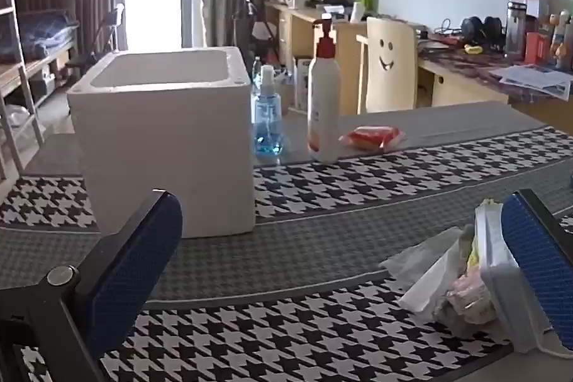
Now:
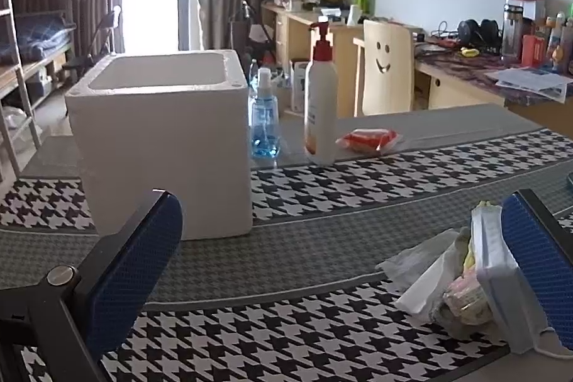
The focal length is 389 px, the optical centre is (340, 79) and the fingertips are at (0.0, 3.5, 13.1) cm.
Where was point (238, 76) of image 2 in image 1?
[240, 73]
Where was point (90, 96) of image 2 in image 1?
[92, 94]
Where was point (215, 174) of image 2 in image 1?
[217, 172]
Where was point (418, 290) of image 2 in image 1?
[421, 288]
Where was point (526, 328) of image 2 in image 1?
[529, 327]
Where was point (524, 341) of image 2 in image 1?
[527, 340]
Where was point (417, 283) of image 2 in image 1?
[420, 281]
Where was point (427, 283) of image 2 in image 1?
[430, 281]
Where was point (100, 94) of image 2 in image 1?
[102, 91]
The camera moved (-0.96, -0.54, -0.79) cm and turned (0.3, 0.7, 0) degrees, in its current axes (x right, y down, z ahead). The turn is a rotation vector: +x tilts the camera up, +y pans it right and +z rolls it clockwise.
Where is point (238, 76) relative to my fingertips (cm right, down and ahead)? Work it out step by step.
Same point in image 1: (240, 73)
Lens distortion: small
Without the rotation = (240, 73) rotated by (-0.3, -0.7, 0) degrees = (235, 75)
Disparity in x = 235 - 238 = -3 px, too small to triangulate
Depth by eye ≈ 36.8 cm
Right of the camera ≈ -10.0 cm
Down from the camera ≈ -0.3 cm
From the fingertips = (right, down, depth) - fingertips = (-10.0, -0.3, 36.8) - (0.0, 3.5, 13.1) = (-10.0, -3.8, 23.7) cm
Would closing now pinch that exact spot? no
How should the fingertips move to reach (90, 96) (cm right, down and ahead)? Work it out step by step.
Same point in image 1: (92, 94)
Lens distortion: too large to triangulate
Depth by eye ≈ 28.7 cm
Right of the camera ≈ -21.8 cm
Down from the camera ≈ 1.5 cm
From the fingertips = (right, down, depth) - fingertips = (-21.8, 1.5, 28.7) - (0.0, 3.5, 13.1) = (-21.8, -2.0, 15.6) cm
Would closing now pinch that exact spot? no
